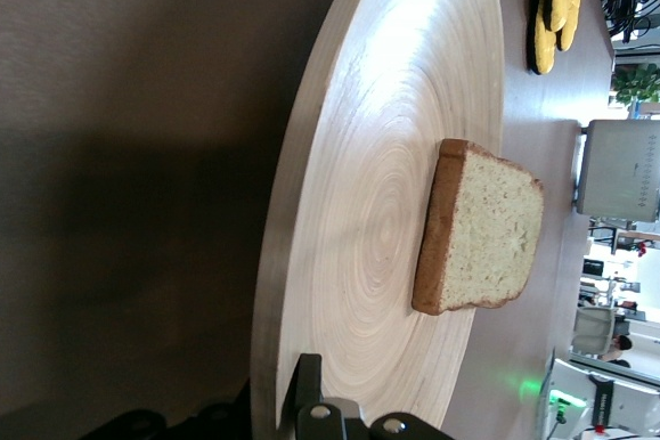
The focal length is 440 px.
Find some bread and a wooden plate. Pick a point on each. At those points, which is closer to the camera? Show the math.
Bread: at (486, 202), depth ≈ 28.7 cm
Wooden plate: at (401, 76), depth ≈ 21.8 cm
Depths: 21.8 < 28.7
Closer: wooden plate
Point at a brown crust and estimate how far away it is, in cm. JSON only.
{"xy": [455, 149], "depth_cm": 26.7}
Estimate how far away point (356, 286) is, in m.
0.22
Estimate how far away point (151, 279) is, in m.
0.15
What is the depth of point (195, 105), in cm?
15.3
